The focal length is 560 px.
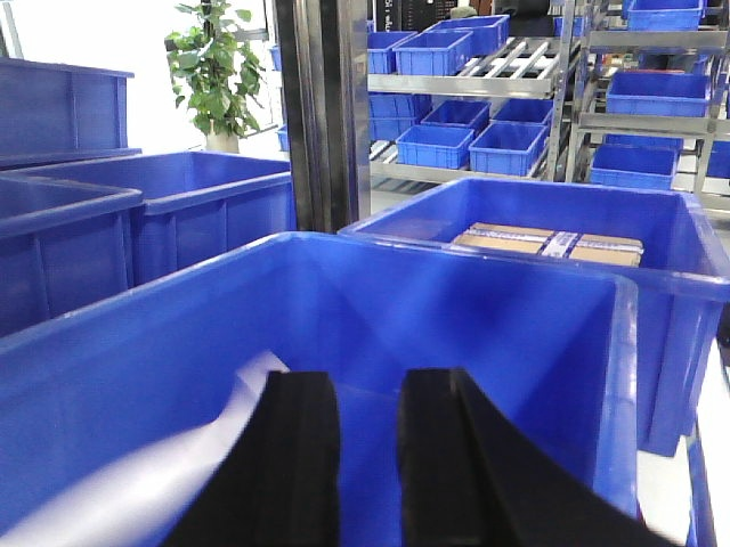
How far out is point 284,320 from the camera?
0.543m

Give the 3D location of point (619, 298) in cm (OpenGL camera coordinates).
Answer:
(17.0, -2.7, -39.5)

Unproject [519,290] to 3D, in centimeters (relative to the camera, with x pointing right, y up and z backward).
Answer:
(12.0, -2.6, -46.7)

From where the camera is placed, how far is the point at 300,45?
0.768m

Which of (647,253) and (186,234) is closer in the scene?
(186,234)

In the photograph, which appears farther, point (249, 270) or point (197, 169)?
point (197, 169)

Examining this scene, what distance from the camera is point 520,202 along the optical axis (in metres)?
0.867

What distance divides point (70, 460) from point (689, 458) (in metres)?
0.483

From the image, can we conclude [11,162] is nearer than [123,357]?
No

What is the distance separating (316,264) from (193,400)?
0.172 metres

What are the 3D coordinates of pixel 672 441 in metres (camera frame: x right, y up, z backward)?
(0.255, -0.157, -0.492)

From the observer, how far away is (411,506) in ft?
0.262

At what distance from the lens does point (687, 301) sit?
46.0 centimetres

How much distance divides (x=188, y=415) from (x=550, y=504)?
40.7cm

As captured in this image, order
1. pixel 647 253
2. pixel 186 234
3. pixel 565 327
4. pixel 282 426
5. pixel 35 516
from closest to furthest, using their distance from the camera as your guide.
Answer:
pixel 282 426 < pixel 35 516 < pixel 565 327 < pixel 186 234 < pixel 647 253

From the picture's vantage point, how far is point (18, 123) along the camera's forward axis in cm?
94.8

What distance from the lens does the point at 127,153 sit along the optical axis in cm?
112.7

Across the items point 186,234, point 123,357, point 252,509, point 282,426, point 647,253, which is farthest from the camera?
point 647,253

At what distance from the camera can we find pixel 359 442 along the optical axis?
489 mm

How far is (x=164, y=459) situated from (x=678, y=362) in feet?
1.343

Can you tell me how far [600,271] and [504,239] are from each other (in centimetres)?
38.9

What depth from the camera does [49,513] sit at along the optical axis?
329 mm
